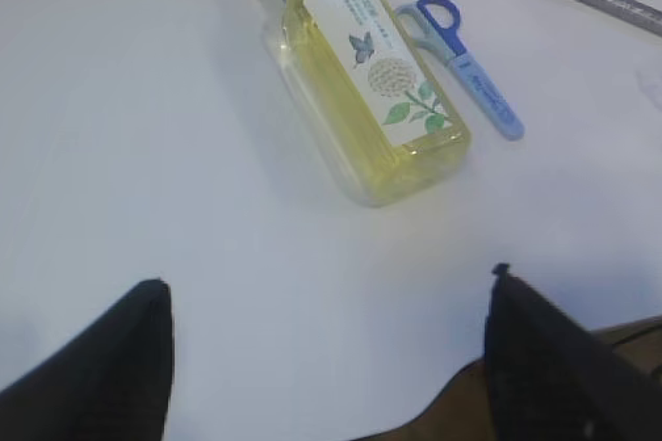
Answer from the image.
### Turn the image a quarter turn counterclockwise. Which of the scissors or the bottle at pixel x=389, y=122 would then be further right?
the bottle

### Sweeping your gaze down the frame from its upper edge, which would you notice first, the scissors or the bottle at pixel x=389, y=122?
the scissors

